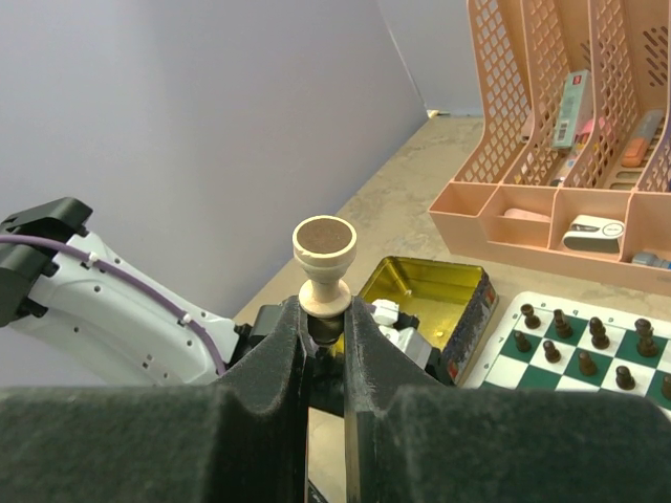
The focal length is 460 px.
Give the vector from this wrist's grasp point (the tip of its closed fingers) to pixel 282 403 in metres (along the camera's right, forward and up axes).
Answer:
(-0.005, -0.082, -0.005)

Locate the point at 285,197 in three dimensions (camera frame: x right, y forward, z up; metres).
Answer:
(-0.100, 0.910, 0.107)

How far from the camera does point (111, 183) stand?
72.6 cm

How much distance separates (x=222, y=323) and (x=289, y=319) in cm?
33.8

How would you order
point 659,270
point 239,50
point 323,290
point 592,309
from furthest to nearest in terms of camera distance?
1. point 239,50
2. point 592,309
3. point 659,270
4. point 323,290

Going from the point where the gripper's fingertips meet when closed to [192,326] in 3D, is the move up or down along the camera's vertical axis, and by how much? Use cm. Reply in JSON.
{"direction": "down", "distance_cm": 5.0}

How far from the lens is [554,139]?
0.672 meters

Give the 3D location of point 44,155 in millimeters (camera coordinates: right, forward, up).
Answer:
(-430, 666, 142)

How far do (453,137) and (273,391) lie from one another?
921 mm

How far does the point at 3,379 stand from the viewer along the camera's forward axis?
2.286ft

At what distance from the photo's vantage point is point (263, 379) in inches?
3.17

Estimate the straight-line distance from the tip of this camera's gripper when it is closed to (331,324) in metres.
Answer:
0.017

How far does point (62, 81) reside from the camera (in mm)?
658

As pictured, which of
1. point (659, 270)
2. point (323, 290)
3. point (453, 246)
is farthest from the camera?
point (453, 246)

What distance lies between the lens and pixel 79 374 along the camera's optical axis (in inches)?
29.68

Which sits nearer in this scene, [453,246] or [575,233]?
[575,233]

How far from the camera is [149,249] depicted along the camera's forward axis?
2.567ft

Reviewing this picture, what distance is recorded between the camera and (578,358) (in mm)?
474

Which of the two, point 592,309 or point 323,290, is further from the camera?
point 592,309

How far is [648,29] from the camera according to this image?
0.582m

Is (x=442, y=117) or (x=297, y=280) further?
(x=442, y=117)

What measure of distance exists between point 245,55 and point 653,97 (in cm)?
64.0

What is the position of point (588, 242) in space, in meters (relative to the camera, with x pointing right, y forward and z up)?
(0.290, 0.521, 0.010)

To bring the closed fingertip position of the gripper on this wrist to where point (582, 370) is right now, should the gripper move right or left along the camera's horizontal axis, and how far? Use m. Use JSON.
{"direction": "right", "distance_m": 0.254}

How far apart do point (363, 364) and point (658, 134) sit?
732 millimetres

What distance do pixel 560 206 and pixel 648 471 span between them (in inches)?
22.55

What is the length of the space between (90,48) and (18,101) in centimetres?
12.7
